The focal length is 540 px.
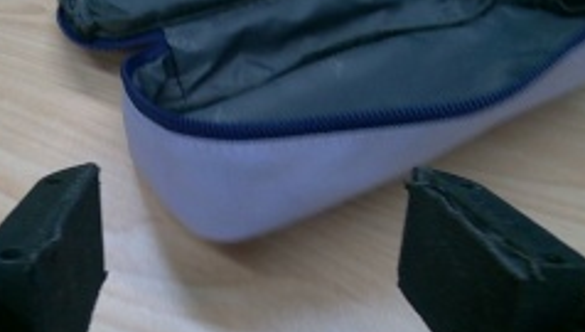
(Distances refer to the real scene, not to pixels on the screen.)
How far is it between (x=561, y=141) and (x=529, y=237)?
0.188 meters

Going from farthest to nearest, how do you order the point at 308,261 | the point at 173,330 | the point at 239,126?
the point at 308,261
the point at 173,330
the point at 239,126

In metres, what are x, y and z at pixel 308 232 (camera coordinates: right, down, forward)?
(0.005, 0.026, 0.208)

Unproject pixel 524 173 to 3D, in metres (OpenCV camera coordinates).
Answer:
(0.094, 0.003, 0.237)

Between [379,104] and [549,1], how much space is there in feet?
0.355

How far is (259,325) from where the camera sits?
0.182m

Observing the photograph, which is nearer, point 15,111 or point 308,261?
point 308,261

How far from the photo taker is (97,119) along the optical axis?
0.783 feet

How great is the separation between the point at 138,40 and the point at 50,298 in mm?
190

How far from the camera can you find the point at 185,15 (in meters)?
0.245

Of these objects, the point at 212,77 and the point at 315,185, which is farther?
the point at 212,77

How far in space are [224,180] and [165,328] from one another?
60 mm

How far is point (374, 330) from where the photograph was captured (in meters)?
0.185

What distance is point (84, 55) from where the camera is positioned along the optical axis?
0.268m

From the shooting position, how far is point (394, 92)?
9.91 inches

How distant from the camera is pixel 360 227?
0.696ft

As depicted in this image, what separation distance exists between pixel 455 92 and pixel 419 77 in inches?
0.68

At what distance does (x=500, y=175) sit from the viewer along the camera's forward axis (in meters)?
0.234

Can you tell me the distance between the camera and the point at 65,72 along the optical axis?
258mm

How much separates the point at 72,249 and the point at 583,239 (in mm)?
198

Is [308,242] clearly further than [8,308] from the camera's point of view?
Yes

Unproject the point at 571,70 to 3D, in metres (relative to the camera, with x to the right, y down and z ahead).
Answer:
(0.096, -0.033, 0.205)

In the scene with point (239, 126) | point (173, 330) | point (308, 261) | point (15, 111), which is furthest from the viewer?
point (15, 111)
